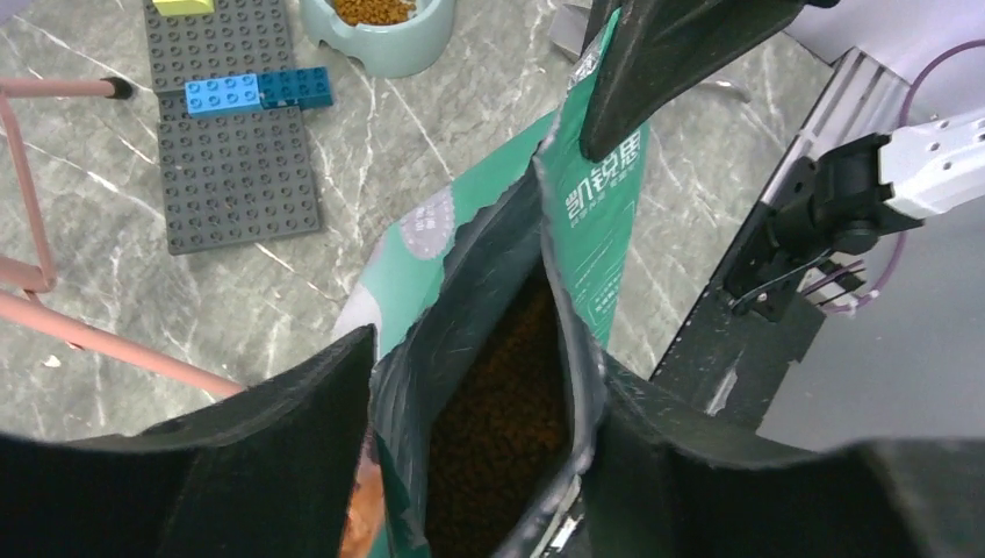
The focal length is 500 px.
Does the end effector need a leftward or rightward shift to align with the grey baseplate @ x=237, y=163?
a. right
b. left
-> b.
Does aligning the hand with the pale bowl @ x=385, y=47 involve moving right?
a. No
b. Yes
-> a.
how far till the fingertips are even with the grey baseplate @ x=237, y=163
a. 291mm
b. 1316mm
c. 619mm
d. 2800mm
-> a.
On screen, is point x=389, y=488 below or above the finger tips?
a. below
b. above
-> a.
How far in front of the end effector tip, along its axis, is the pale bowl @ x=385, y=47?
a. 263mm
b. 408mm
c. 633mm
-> b.
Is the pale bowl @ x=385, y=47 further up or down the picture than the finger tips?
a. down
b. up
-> b.
